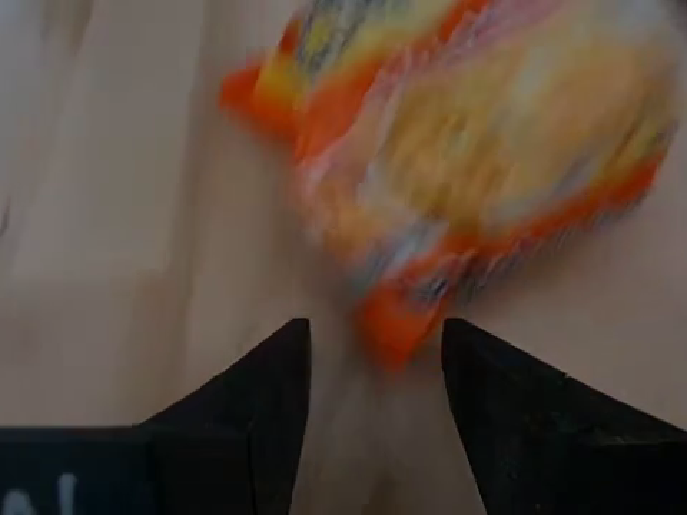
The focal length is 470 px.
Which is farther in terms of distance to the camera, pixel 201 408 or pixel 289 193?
pixel 289 193

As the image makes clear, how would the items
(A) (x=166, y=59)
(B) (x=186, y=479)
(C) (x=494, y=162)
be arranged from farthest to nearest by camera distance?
1. (A) (x=166, y=59)
2. (C) (x=494, y=162)
3. (B) (x=186, y=479)

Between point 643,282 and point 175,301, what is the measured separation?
15.0 cm

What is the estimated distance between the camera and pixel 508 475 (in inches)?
2.91

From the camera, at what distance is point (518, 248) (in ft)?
0.408

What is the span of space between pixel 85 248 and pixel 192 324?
0.142ft

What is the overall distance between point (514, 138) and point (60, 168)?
0.143m

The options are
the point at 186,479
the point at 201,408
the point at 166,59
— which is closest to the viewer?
the point at 186,479

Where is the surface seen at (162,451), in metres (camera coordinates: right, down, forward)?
(-0.013, 0.014, 0.034)

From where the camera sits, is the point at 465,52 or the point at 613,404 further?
the point at 465,52

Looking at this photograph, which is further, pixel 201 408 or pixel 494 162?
pixel 494 162

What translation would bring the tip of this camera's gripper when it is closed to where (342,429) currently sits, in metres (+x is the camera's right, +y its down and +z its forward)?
(-0.010, 0.025, 0.010)

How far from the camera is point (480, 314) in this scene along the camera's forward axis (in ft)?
0.465

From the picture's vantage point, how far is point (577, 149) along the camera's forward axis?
0.121m

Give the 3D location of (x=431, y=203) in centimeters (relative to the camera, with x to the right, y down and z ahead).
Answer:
(2.2, -1.4, 11.8)

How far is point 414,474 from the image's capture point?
115mm

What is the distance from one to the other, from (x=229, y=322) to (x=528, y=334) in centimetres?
8.9

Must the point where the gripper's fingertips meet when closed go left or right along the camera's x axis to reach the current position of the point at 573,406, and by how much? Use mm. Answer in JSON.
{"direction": "right", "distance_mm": 22}

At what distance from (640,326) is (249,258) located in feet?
0.408

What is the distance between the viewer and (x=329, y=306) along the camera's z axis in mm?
137

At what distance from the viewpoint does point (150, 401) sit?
0.389ft

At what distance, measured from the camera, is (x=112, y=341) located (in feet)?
0.414

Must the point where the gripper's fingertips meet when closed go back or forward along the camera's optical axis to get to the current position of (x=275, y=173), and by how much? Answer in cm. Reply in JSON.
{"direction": "forward", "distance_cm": 4.9}

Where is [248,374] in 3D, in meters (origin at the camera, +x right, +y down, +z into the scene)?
(-0.015, 0.019, 0.073)

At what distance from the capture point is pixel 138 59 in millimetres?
180

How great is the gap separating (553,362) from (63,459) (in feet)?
0.435

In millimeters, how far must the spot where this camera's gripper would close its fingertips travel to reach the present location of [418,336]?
14
